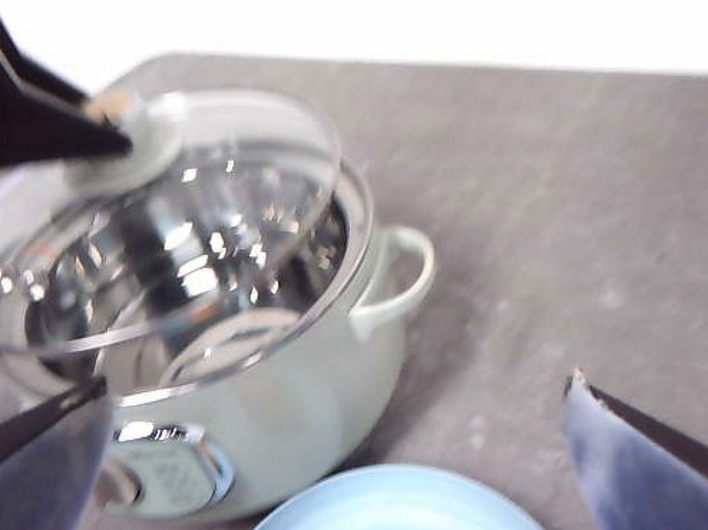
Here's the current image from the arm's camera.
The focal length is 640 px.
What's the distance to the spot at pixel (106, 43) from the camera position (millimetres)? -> 1002 mm
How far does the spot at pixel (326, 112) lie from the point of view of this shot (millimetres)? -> 763 mm
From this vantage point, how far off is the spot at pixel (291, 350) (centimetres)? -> 31.9 cm
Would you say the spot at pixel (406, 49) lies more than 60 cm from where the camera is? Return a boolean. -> true
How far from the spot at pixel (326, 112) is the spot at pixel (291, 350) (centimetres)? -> 49.6 cm
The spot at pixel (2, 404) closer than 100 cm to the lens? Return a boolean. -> true
